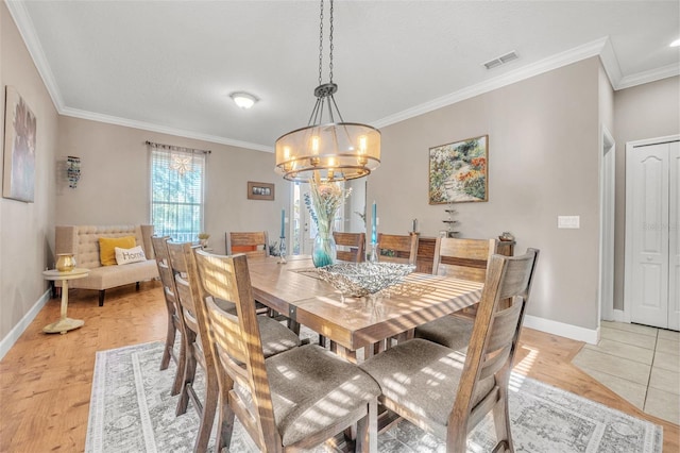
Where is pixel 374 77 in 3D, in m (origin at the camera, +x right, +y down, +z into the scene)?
(0.38, -1.64, 3.19)

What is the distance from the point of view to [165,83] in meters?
3.37

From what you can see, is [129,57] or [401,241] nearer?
[401,241]

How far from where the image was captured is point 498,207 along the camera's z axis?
3197mm

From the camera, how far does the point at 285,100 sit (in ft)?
12.5

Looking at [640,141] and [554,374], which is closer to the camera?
[554,374]

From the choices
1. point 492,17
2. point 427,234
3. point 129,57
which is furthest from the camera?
point 427,234

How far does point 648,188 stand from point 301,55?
3.83 metres

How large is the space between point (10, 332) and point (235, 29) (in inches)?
122

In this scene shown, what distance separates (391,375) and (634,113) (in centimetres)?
396

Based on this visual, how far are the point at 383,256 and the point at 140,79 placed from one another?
336cm

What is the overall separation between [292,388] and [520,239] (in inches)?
115

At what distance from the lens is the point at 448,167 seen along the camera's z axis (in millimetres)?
3596

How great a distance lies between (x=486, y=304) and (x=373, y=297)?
1.75 ft

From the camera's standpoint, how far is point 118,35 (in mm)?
2531

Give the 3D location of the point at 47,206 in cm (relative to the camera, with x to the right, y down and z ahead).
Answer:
(-370, -25, 367)

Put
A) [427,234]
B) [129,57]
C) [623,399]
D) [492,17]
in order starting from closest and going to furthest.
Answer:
[623,399] → [492,17] → [129,57] → [427,234]

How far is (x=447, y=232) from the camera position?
3516 millimetres

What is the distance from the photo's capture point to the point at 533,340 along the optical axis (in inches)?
104

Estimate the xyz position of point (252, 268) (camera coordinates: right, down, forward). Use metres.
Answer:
(-0.59, 0.28, 1.94)

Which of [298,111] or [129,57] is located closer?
[129,57]

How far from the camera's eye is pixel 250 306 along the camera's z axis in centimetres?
79

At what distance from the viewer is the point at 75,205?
4.25 m
